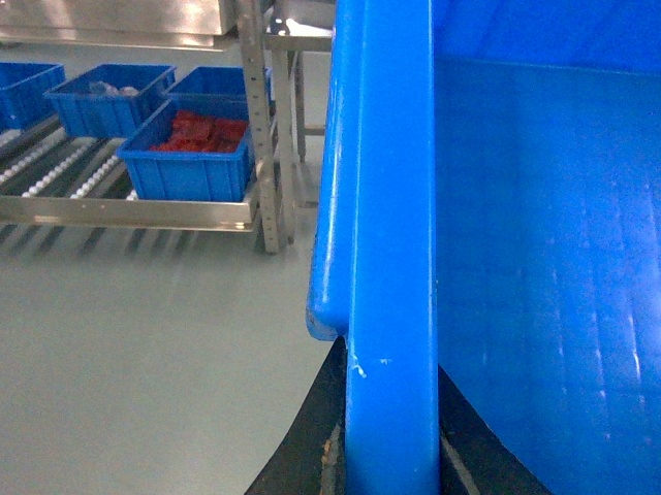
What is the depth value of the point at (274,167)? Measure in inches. 56.7 inches
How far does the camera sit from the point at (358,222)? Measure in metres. 0.077 metres
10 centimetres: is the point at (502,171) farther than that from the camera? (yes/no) yes
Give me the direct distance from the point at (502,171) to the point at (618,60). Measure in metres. 0.126 metres
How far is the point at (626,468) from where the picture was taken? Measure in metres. 0.225 metres
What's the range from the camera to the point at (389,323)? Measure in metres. 0.072 metres
